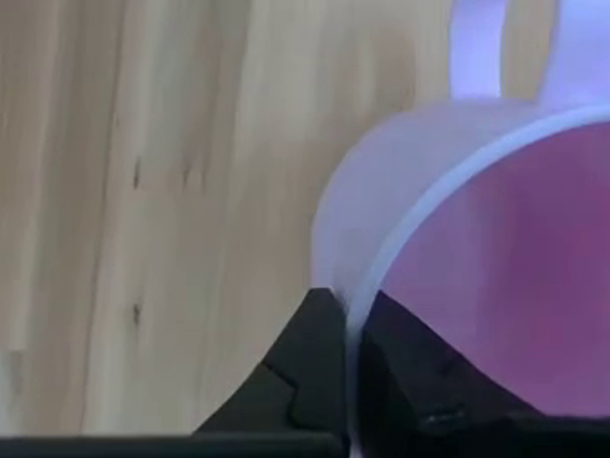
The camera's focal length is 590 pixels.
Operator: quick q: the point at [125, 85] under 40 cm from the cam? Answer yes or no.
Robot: Yes.
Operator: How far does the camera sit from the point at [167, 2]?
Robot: About 30.6 cm.
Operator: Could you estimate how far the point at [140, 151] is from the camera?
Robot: About 31.4 cm.
